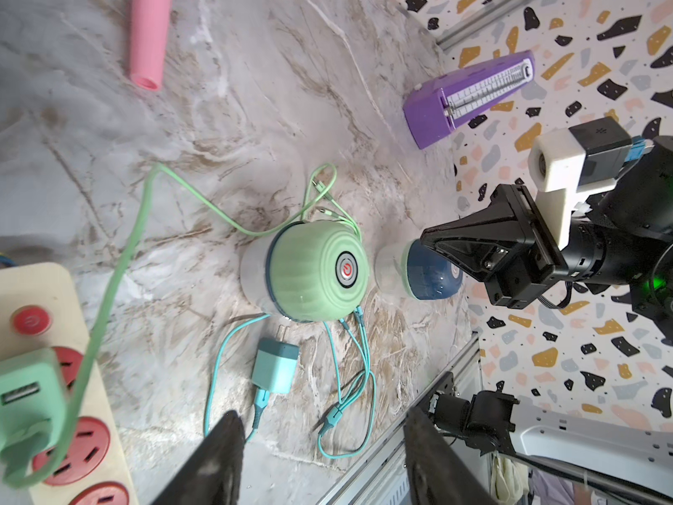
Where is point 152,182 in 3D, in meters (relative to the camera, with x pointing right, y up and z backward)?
(-0.158, 0.056, -0.238)

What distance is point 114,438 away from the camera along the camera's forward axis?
0.183 m

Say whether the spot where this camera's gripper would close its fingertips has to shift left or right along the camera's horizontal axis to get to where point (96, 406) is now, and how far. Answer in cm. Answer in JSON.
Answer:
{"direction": "left", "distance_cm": 15.6}

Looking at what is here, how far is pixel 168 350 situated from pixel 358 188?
1.066 ft

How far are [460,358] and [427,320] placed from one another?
184 mm

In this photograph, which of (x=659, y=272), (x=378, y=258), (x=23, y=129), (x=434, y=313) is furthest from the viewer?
(x=434, y=313)

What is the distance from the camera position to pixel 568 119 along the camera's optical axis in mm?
638

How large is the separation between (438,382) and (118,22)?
0.693 meters

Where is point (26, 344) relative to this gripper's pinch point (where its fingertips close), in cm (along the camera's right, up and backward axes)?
(-17.9, 0.3, -6.4)

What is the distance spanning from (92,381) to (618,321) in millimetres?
853

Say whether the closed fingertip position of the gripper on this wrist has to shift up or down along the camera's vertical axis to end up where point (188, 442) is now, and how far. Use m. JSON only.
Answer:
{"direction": "down", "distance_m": 0.105}

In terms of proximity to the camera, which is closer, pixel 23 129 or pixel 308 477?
pixel 23 129

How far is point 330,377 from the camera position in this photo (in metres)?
0.377

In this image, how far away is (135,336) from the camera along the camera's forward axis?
0.220m

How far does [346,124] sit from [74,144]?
33.1cm

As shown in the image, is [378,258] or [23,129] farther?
[378,258]

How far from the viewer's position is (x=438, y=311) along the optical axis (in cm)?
62.9

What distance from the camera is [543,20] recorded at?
64.6cm

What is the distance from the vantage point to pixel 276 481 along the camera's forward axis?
30.4 cm

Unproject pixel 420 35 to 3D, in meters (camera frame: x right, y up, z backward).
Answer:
(0.186, 0.450, -0.654)

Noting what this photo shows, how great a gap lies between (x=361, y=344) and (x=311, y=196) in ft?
0.715

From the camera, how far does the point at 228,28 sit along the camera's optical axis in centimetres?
30.1

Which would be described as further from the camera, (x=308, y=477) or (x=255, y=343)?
(x=308, y=477)

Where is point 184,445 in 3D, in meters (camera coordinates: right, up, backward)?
(-0.135, -0.160, -0.239)

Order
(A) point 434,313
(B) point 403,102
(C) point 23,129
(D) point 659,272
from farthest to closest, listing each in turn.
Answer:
(A) point 434,313
(B) point 403,102
(D) point 659,272
(C) point 23,129

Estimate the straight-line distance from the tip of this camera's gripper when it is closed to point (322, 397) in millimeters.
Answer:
298

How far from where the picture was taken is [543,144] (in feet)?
0.686
